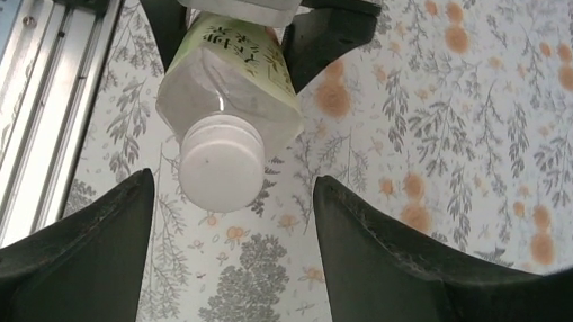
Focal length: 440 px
(1) A vertical partition drawn in the image halfway between the whitish bottle cap seen at (222, 166) and the metal rail seen at (11, 83) splits the picture in two. Which part holds the metal rail seen at (11, 83): left or right?
Solution: left
(2) If I tell someone standing where the camera is to look right of the whitish bottle cap seen at (222, 166) to find the metal rail seen at (11, 83), is that correct advice?
Solution: no
(3) If you moved straight from the lens to each object at the same pace, which trip, to the whitish bottle cap seen at (222, 166) or the metal rail seen at (11, 83), would be slower?
Solution: the metal rail
(4) With depth measured from the camera, does `depth(the metal rail seen at (11, 83)) < depth(the whitish bottle cap seen at (222, 166))` hold?
Solution: no
